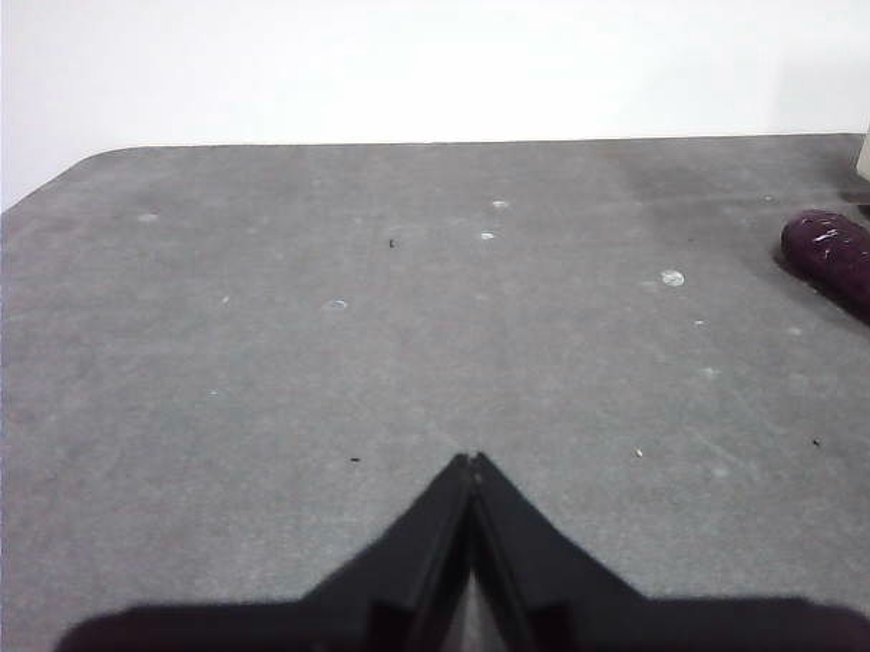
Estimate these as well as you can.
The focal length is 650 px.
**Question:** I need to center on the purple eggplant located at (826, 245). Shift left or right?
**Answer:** right

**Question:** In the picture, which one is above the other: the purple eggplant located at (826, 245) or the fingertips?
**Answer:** the purple eggplant located at (826, 245)

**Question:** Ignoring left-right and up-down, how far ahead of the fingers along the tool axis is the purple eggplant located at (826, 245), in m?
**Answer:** 0.318

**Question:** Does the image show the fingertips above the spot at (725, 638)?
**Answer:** yes

